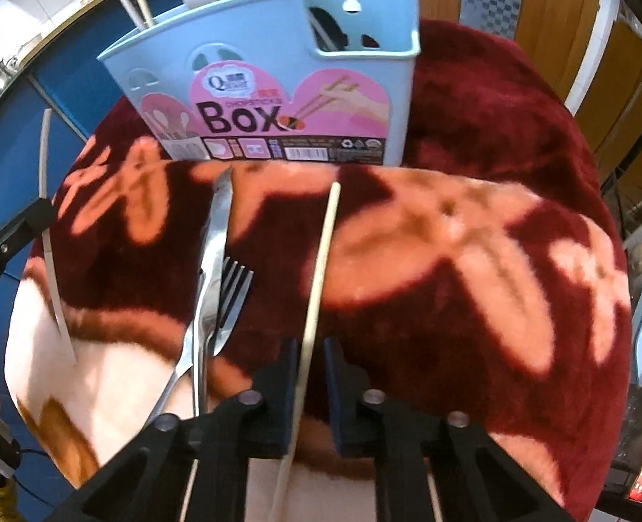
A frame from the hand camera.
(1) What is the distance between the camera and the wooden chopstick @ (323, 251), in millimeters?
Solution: approx. 135 mm
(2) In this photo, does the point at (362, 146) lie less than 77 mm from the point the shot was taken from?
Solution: nope
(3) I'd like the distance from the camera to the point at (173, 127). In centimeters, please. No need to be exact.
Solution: approx. 16 cm
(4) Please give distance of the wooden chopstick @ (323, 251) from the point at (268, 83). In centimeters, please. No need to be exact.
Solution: approx. 9 cm
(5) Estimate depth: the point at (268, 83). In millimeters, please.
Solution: approx. 117 mm
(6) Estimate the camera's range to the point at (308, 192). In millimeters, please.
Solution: approx. 154 mm
